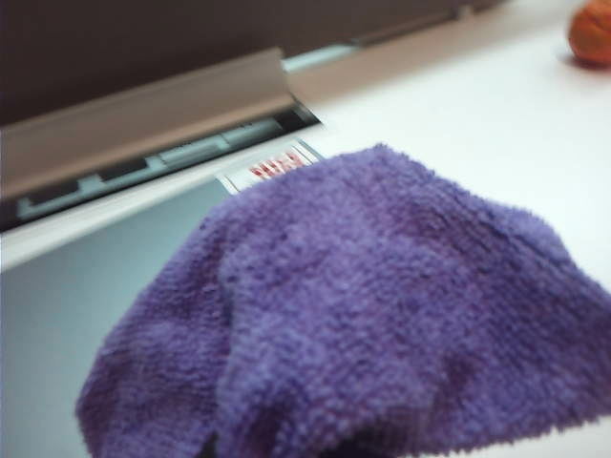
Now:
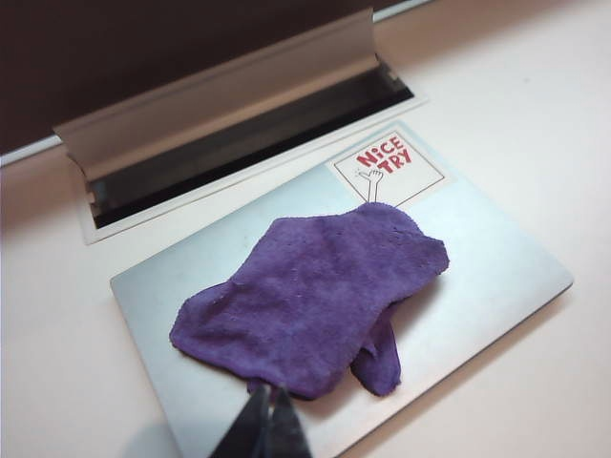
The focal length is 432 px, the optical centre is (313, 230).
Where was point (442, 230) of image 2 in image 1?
hidden
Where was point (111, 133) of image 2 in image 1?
[2, 156]
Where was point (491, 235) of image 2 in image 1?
hidden
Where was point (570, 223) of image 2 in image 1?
hidden
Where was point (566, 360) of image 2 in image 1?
hidden
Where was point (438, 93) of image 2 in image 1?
[344, 119]
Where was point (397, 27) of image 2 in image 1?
[312, 72]
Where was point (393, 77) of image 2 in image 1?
[303, 109]
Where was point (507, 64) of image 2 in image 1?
[412, 94]
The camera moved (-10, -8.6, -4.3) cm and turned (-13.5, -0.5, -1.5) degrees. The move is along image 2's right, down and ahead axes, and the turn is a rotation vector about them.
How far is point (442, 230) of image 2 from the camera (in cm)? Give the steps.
Match in image 1: hidden, so can't triangulate
Estimated depth: about 38.8 cm
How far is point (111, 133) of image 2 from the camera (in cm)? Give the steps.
Match in image 1: (2, 156)
Lens distortion: small
Corrected for the turn = (2, 156) rotated by (13.5, 0.5, 1.5) degrees = (-12, 37)
Shift in x = -12 - 111 = -123 px
Pixels from centre = -12 - 313 = -325 px
Depth = (focal length * move right - pixels from centre * move ahead) / shift = (432 * (-10) - (-325) * (-4.3)) / (-123) = (-4320 - 1397.5) / (-123) = -5717.5 / (-123) = 46.5 cm
